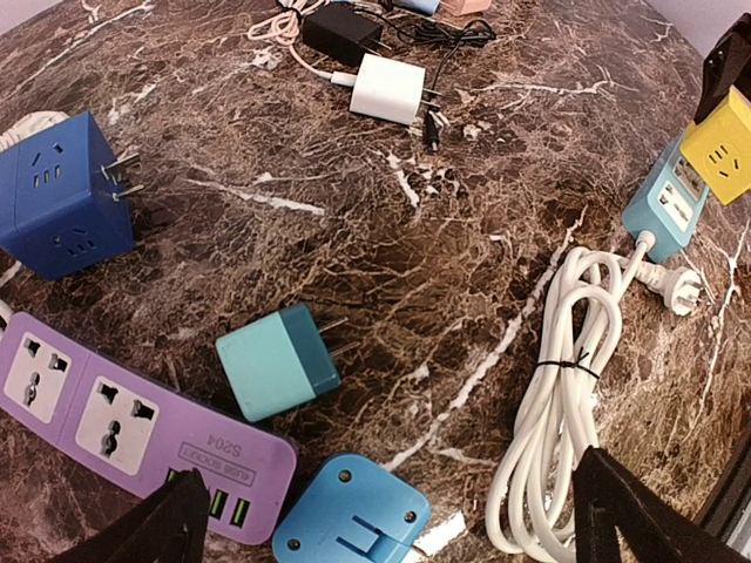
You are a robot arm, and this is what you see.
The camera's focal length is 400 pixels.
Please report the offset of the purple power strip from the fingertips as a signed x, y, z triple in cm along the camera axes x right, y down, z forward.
(-11.3, 0.1, 4.9)
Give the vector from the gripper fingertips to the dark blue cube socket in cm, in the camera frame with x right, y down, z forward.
(-14.3, -9.5, 4.8)
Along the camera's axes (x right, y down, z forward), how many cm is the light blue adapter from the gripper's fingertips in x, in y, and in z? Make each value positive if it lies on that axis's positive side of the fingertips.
(-0.8, 4.8, 6.5)
